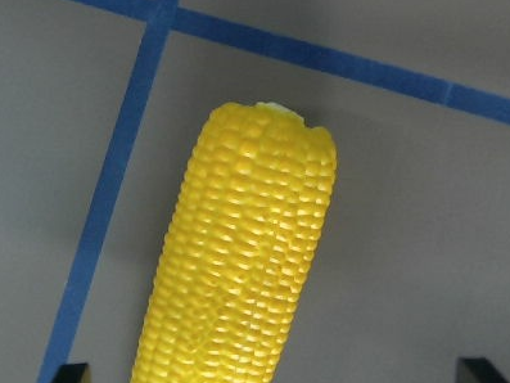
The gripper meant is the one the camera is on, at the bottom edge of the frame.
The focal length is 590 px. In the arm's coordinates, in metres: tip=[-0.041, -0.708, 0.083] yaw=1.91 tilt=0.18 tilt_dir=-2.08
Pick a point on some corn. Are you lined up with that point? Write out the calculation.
Corn: pixel (257, 188)
Where the gripper would land: (272, 339)
Error right in the image ≈ -0.005 m
Error up in the image ≈ 0.049 m
Image right, in the arm's axes = (cos(yaw), sin(yaw)) = (cos(1.91), sin(1.91)) = (-0.333, 0.943)
Image up, in the arm's axes = (-sin(yaw), cos(yaw)) = (-0.943, -0.333)
Move = error right × image right + error up × image up = -0.005 × (-0.333, 0.943) + 0.049 × (-0.943, -0.333) = (-0.045, -0.021) m
Goal = tip + move = (-0.041, -0.708) + (-0.045, -0.021) = (-0.086, -0.729) m
Distance to move = √((-0.045)² + (-0.021)²) = 0.050 m
Lined up (within 0.02 m)? 0.050 ≥ 0.02, so no
